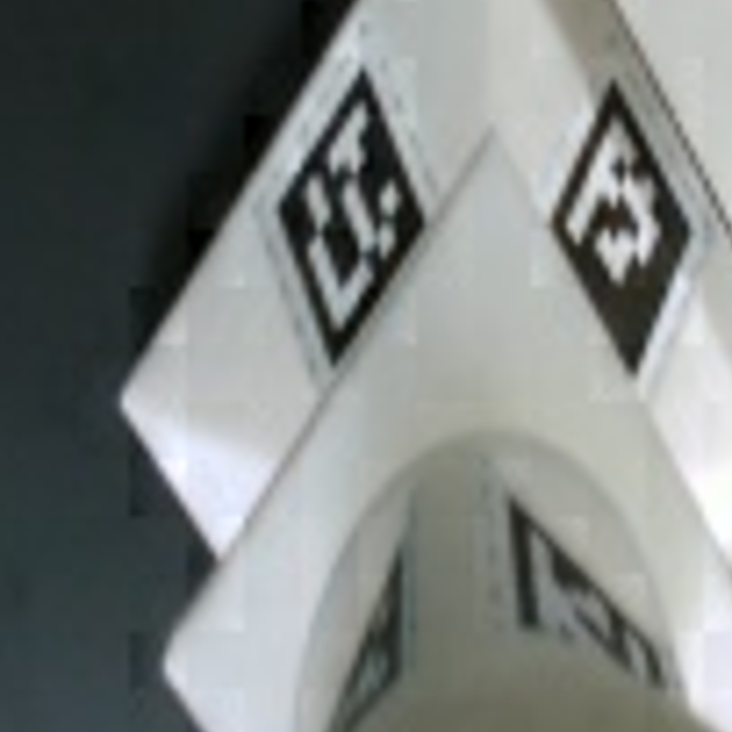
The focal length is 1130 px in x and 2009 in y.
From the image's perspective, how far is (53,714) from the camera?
220mm

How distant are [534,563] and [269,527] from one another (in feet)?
0.197

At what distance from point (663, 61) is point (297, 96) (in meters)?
0.064

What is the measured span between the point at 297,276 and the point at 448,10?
0.114 feet

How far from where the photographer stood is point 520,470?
4.22 inches

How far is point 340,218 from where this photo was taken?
18.6 centimetres

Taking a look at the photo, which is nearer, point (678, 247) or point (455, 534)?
point (455, 534)

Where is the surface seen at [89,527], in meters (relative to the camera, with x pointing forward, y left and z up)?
(0.212, 0.048, -0.016)

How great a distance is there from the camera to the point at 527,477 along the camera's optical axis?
0.106 metres

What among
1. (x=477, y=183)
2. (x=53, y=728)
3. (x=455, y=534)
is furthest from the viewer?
(x=53, y=728)

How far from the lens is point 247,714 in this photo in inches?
5.89

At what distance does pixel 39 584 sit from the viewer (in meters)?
0.215

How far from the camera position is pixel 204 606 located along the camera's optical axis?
148 mm

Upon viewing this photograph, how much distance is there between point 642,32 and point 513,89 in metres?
0.023

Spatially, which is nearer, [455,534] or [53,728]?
[455,534]

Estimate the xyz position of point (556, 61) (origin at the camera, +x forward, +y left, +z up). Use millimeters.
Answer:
(178, -30, 27)

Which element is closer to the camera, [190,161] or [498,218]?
[498,218]

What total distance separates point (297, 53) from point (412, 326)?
0.211 ft

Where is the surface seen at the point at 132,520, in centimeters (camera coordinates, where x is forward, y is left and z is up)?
(21.2, 4.1, -1.5)

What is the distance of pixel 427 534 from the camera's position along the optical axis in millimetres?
95

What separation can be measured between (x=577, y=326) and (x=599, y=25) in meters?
0.051

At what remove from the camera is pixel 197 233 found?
201mm

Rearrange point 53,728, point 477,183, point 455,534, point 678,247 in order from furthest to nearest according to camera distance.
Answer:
point 53,728, point 678,247, point 477,183, point 455,534
